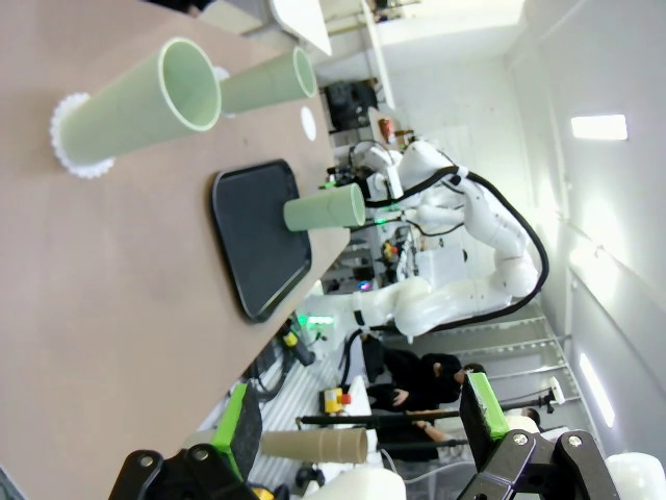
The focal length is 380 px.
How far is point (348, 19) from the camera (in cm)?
340.8
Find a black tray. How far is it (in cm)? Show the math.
Pixel: (266, 257)
Edge pixels: (247, 168), (278, 304)
Span in the image = sqrt((278 - 247)**2 + (304 - 168)**2) = 139 px
Actual span ~ 26.2 cm
Depth = focal length * actual span / span in the image = 380 * 26.2 / 139 = 71.6 cm
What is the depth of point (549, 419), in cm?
317.0
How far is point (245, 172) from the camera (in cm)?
67.2
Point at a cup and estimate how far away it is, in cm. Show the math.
Pixel: (338, 207)
Edge pixels: (284, 220), (363, 203)
Span in the image = sqrt((363 - 284)**2 + (220 - 203)**2) = 81 px
Actual span ~ 17.2 cm
Depth = focal length * actual span / span in the image = 380 * 17.2 / 81 = 80.7 cm
